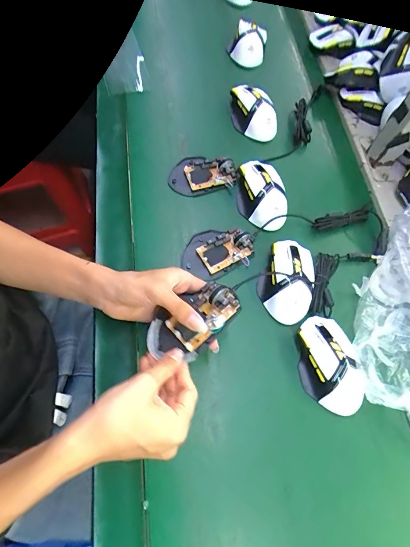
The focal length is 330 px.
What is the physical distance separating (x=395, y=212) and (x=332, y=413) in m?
0.334

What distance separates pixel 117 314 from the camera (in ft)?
1.249

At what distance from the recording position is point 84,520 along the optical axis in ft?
1.355

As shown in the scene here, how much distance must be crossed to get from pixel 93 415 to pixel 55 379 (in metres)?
0.155

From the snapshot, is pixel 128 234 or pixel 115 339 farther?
pixel 128 234

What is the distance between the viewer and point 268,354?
42.6 centimetres

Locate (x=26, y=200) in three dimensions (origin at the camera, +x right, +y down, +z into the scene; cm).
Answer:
(-49.7, -20.4, 91.9)

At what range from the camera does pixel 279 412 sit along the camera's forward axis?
0.411 metres

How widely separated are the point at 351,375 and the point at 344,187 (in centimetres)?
33.6

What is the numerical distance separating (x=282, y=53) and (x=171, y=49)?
23.8cm

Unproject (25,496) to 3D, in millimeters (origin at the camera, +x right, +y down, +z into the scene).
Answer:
(-140, 173, 256)

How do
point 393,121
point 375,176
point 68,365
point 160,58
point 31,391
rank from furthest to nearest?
1. point 160,58
2. point 375,176
3. point 393,121
4. point 68,365
5. point 31,391

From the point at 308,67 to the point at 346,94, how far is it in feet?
0.372

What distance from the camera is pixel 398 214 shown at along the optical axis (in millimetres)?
525

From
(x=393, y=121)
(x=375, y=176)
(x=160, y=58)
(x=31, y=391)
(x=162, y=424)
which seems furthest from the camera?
(x=160, y=58)

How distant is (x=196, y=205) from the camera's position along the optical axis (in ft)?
1.669

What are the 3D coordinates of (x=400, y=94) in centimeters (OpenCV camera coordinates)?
(32.4, -29.6, 54.5)

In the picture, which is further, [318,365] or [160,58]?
[160,58]

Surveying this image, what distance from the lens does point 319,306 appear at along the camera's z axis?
17.73 inches

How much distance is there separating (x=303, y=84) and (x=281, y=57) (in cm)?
12.5

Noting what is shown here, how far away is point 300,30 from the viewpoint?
0.690 m

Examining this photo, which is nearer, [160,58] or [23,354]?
[23,354]

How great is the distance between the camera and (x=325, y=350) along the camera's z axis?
408mm
